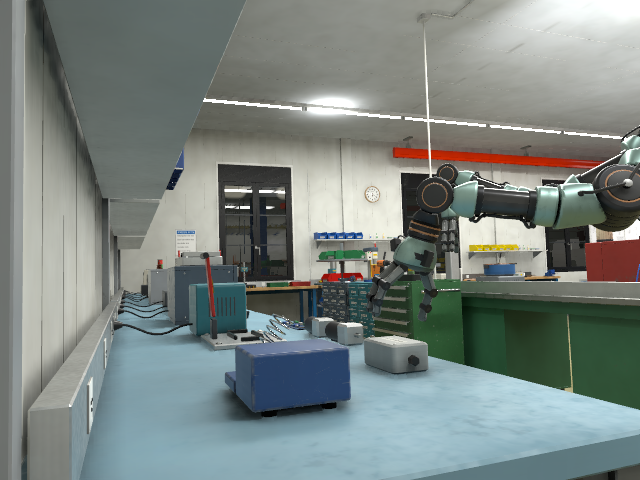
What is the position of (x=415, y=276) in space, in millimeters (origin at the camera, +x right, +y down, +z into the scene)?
(796, 304, 4238)

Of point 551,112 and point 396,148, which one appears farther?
point 396,148

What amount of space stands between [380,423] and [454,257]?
441.2cm

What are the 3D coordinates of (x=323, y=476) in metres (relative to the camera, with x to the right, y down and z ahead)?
(0.003, 0.227, 0.487)

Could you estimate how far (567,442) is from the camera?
56.0cm

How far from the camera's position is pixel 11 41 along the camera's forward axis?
390mm

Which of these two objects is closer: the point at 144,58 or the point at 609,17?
the point at 144,58

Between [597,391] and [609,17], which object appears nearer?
[597,391]

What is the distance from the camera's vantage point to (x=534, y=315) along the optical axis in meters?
3.988

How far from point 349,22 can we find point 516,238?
6.921 m

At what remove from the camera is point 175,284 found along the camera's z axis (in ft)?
6.775

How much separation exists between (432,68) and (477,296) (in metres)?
3.203

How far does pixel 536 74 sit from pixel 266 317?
5562 millimetres

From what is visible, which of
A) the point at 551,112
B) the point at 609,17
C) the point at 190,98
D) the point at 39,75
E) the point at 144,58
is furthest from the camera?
the point at 551,112

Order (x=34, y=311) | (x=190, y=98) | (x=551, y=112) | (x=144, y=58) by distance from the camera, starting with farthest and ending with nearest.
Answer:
(x=551, y=112), (x=190, y=98), (x=144, y=58), (x=34, y=311)

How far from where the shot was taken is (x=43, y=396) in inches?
18.26

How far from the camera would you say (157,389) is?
2.920 feet

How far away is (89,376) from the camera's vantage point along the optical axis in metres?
0.634

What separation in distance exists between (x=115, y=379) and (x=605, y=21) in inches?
224.78

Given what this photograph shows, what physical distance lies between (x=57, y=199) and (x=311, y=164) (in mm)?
7964

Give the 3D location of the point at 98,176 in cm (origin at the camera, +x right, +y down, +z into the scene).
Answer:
(-82.8, -23.7, 190.0)

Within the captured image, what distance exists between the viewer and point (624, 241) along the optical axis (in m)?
3.137

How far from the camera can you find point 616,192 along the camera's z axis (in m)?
0.865
